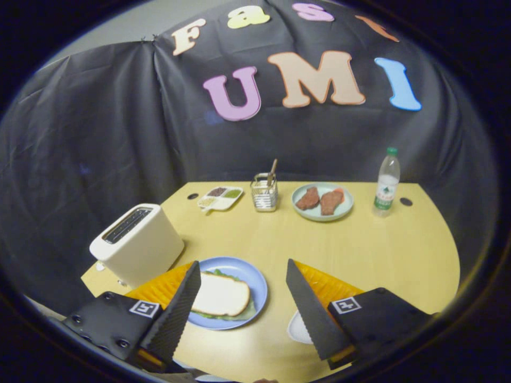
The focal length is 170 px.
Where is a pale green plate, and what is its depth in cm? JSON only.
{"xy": [323, 202], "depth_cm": 51.1}
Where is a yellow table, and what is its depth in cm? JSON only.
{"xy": [379, 250], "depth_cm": 31.4}
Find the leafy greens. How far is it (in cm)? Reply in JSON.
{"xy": [220, 274], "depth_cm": 34.1}
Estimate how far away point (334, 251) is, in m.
0.358
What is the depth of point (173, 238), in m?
0.409
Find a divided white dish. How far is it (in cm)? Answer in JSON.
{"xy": [220, 198], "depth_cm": 65.9}
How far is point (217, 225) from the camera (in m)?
0.529
